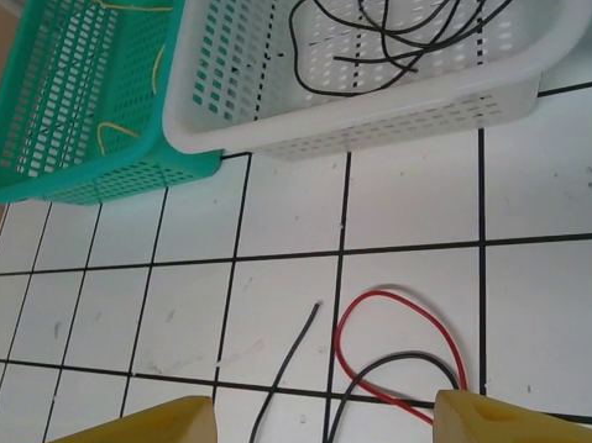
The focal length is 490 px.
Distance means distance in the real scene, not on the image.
* **distance from point <551, 21> to point <380, 209>:** 16.4 cm
* **point <548, 112> distance from viewpoint:** 30.8 cm
* **distance from camera to point <551, 21>:** 21.9 cm
* **closer to viewer point <298, 105> vs point <380, 209>:** point <380, 209>
* **point <218, 275> depth from viewpoint:** 41.2 cm
* **point <129, 362> camera distance:** 43.3 cm
* **d(point <298, 105>, point <218, 275>):** 16.0 cm
* **point <490, 360> z-depth:** 27.6 cm
